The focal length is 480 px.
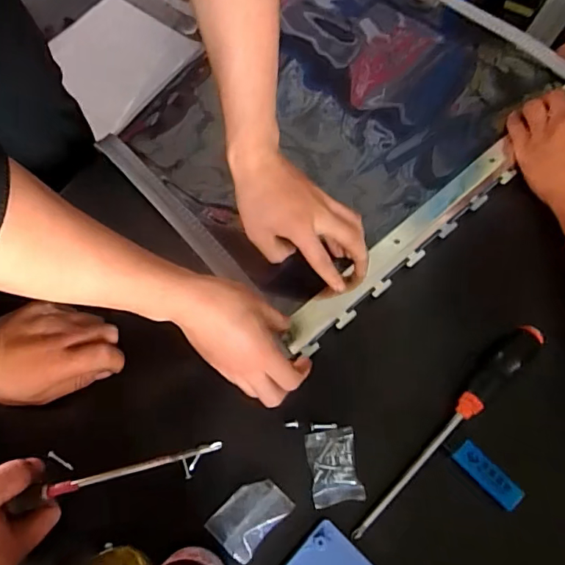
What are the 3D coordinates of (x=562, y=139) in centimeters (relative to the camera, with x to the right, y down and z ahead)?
(28.6, -14.5, 50.6)

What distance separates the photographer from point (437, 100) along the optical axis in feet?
2.307

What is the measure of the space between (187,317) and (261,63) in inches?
8.45

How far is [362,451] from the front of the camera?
514 mm

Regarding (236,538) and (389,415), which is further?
(389,415)

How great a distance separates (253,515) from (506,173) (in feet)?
1.440

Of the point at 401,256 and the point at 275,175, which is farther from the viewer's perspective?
the point at 401,256

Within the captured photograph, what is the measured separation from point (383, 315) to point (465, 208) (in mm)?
156

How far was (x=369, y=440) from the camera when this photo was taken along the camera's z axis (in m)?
0.519

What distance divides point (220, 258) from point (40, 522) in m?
0.273

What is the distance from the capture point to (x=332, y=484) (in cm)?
41.8

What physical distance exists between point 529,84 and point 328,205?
37.4 centimetres

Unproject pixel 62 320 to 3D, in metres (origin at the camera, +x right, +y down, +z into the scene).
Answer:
(-0.196, 0.034, 0.418)

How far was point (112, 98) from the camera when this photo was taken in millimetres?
1227

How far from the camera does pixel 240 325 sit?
37.2cm

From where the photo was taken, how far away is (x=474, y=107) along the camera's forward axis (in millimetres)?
680

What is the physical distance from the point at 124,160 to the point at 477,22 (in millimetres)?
488

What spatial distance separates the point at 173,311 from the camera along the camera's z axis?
35.1cm

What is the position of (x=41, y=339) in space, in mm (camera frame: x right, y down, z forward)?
(-206, 49, 401)

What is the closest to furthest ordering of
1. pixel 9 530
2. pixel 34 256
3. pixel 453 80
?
pixel 34 256
pixel 9 530
pixel 453 80

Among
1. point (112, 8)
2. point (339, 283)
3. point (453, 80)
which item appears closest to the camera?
point (339, 283)

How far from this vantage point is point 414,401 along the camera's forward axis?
53.3 cm

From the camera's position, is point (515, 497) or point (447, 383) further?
point (447, 383)
